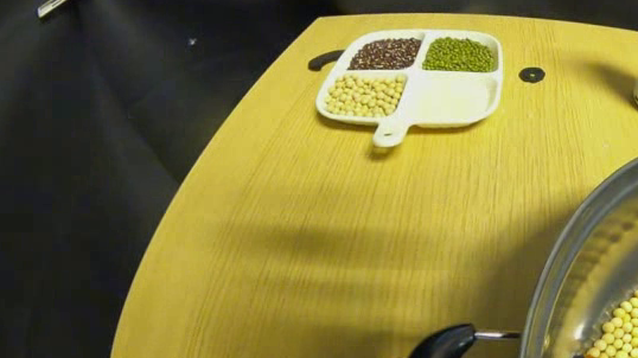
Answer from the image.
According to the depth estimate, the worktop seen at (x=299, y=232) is 25.3cm from the camera.
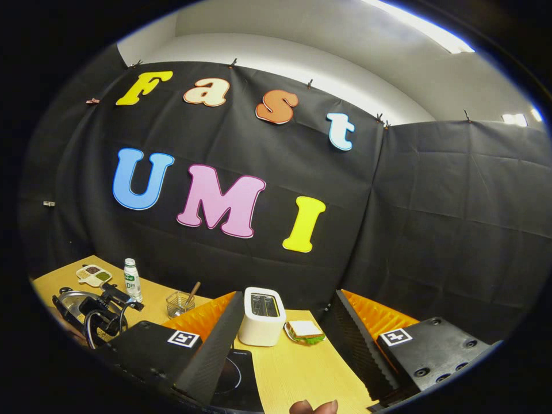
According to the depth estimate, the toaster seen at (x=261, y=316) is 42.6cm from the camera.
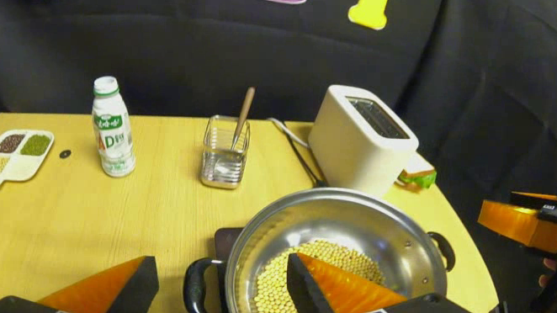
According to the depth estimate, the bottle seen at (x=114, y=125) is 35.6cm from the camera.
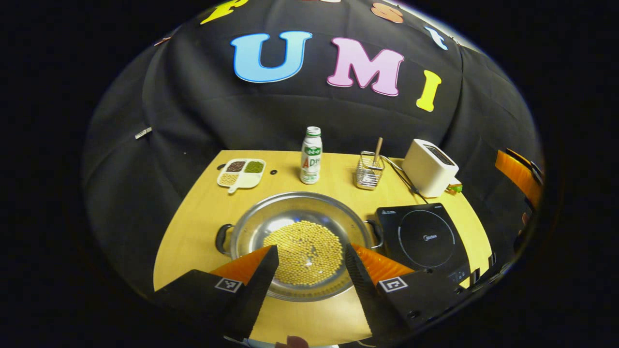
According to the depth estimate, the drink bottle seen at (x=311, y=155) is 43.6cm from the camera.
